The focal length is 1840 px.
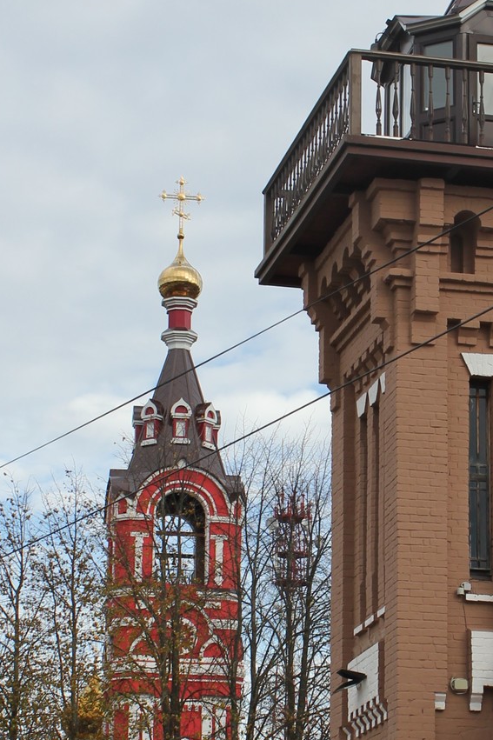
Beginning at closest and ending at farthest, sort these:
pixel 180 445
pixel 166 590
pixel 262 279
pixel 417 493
pixel 417 493 < pixel 262 279 < pixel 166 590 < pixel 180 445

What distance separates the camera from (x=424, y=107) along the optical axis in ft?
66.4

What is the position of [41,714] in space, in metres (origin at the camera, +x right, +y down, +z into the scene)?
(-3.98, 6.68, 35.81)

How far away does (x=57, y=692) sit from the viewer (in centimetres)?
3603

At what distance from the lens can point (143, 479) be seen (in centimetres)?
5073

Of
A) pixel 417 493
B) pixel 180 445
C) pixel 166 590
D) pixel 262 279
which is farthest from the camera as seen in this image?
pixel 180 445

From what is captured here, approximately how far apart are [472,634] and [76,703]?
740 inches

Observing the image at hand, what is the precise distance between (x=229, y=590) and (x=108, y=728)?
12.2 feet

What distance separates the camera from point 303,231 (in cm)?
2134

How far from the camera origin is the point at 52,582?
37.4 metres

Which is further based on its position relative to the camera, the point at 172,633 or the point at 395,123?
the point at 172,633

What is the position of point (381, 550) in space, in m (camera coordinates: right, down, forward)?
(1.48, 1.98, 20.10)

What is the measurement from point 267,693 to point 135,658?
3167 millimetres

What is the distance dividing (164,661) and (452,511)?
61.6 feet

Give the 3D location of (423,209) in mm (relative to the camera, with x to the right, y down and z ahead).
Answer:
(1868, -1701, 19501)

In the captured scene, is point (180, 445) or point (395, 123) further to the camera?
point (180, 445)

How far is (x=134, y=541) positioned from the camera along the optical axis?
40.3 metres

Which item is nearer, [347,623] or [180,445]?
[347,623]

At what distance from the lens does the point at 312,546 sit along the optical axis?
130 feet

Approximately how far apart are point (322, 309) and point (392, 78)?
3335 mm

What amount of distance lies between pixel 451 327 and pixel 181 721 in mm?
20069

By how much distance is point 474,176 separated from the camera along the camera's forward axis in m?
19.7

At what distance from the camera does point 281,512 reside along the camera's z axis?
4028 cm
